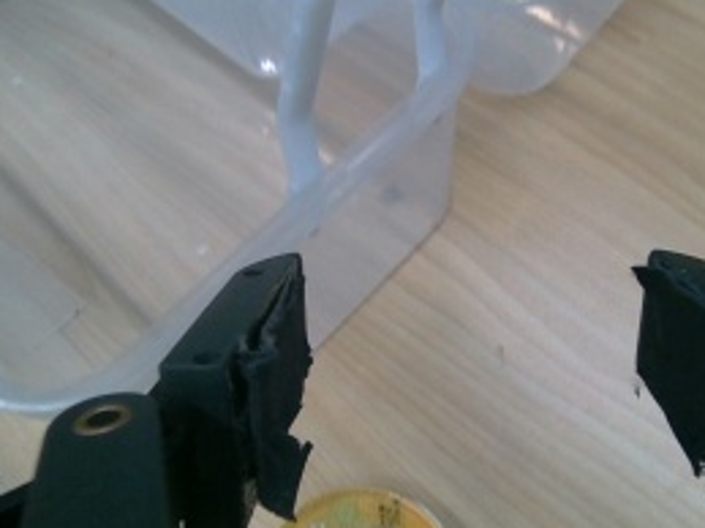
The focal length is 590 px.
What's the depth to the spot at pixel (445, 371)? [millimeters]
245
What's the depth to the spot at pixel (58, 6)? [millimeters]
377
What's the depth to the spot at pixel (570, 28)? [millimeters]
325
